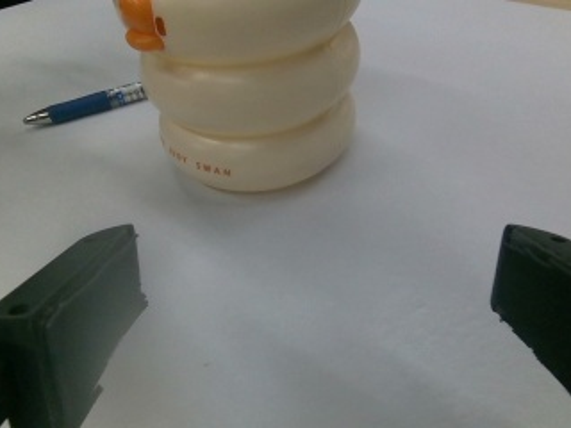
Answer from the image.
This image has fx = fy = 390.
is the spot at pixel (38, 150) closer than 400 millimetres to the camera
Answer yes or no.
Yes
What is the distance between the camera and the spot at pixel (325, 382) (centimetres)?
12.6 centimetres
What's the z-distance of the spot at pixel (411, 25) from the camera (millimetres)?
321 millimetres
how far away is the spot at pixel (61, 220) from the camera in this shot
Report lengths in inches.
7.3 inches
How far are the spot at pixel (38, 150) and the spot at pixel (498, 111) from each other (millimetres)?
274 millimetres
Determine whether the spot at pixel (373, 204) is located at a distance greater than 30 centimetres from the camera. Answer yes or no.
No
